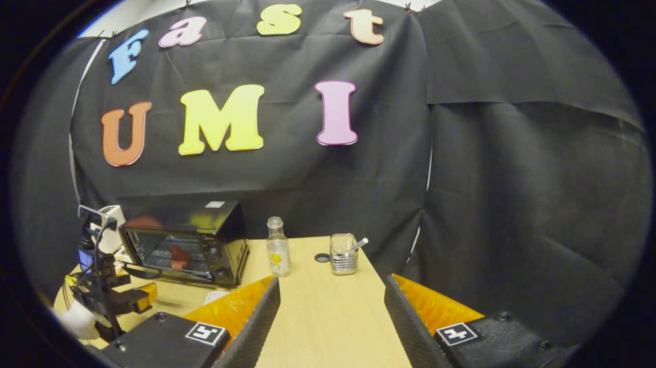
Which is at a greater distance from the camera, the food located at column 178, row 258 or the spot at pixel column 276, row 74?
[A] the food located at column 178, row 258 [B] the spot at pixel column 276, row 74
B
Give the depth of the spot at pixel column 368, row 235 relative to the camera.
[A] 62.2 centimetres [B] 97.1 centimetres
B
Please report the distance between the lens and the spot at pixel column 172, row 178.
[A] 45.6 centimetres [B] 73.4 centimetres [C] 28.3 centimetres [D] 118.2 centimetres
B
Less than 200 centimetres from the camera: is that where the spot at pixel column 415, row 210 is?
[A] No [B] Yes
B
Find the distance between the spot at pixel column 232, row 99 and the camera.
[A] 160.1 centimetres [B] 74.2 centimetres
B
